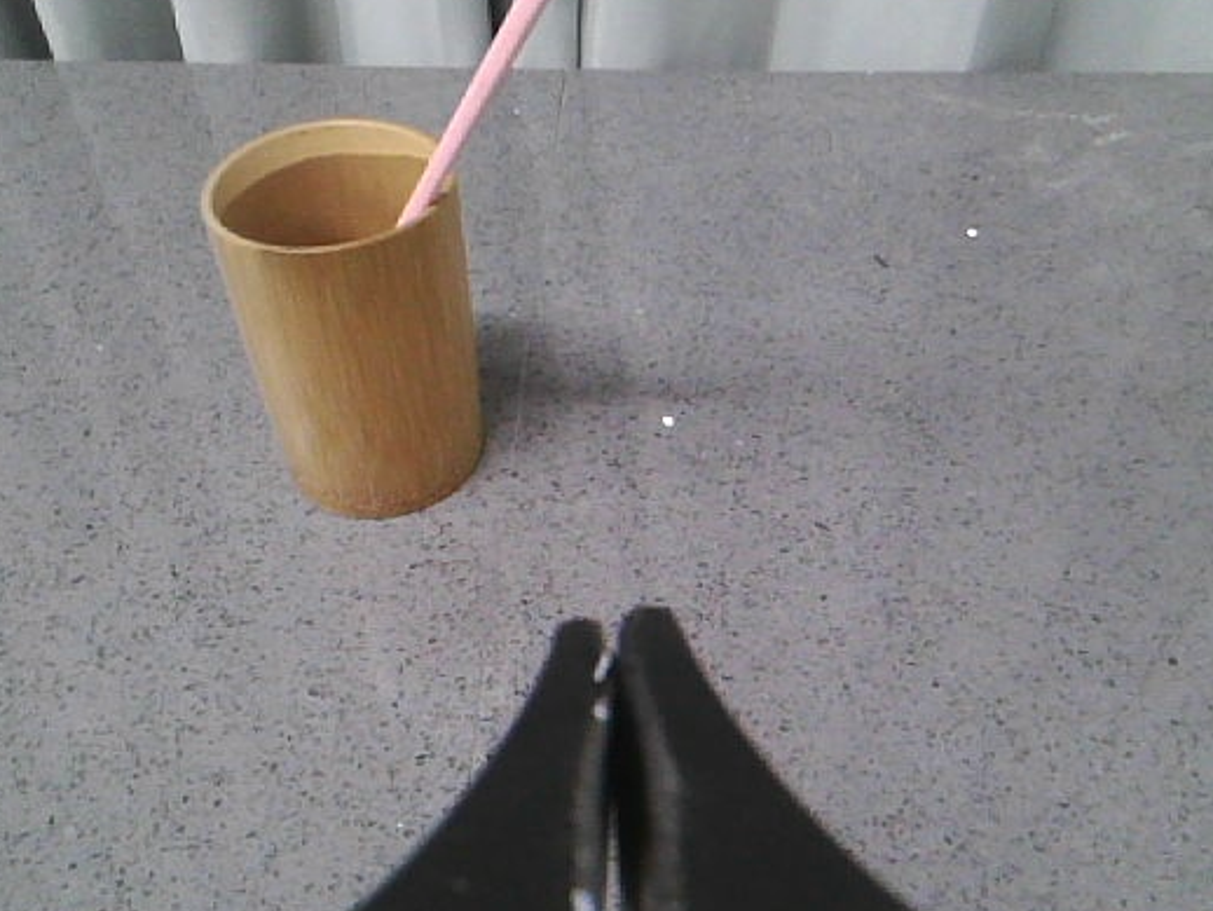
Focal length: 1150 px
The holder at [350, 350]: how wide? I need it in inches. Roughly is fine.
3 in
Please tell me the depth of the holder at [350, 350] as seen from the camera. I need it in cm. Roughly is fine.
38 cm
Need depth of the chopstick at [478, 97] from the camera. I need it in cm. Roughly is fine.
33 cm
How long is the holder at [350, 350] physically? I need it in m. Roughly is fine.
0.14 m
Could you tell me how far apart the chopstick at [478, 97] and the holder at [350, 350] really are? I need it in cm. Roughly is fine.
10 cm
